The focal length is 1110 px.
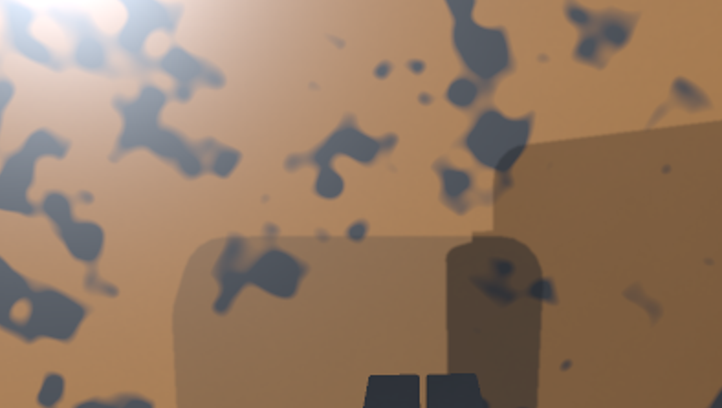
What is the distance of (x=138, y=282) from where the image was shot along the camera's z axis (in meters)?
0.137

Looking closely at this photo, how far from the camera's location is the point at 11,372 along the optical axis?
0.142m

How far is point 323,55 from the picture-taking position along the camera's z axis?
12.5cm

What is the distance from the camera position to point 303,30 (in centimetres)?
12.4

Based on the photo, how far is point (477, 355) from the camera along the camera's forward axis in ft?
0.451

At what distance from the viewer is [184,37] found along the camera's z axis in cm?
12.6

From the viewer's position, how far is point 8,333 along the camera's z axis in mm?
140

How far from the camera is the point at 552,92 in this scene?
125mm

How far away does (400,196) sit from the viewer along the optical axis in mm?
131
